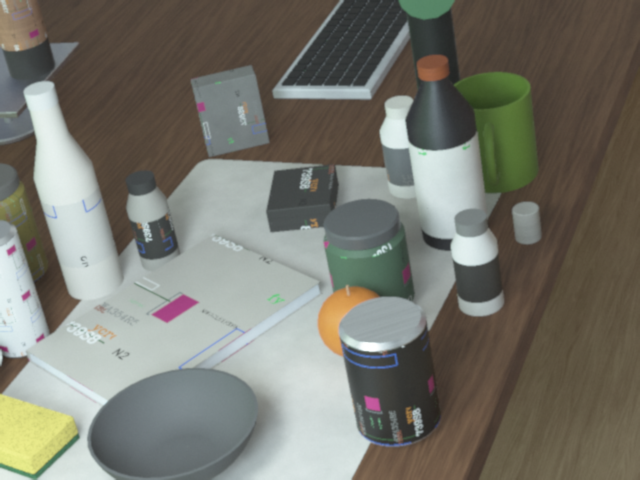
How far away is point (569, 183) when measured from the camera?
1.575 metres

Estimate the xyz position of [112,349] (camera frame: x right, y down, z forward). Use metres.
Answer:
(-0.200, 0.106, 1.425)

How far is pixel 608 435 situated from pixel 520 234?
74.3cm

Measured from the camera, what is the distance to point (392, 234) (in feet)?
4.518

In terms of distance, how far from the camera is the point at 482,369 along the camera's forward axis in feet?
4.358

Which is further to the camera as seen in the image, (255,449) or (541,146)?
(541,146)

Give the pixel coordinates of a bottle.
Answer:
(150, 221)

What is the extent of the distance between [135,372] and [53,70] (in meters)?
0.620

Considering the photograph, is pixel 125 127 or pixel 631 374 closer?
pixel 125 127

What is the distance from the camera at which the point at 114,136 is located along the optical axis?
6.071 feet

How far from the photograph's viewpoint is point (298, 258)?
1.536 meters

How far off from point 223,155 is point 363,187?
0.207 m

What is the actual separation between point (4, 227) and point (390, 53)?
0.655 metres

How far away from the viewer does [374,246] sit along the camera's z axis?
4.495 feet

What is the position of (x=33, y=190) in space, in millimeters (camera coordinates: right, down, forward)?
(-342, -59, 1763)

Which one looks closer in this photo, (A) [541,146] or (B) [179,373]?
(B) [179,373]

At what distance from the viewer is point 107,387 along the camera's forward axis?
54.06 inches

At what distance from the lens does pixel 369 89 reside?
1.814 meters
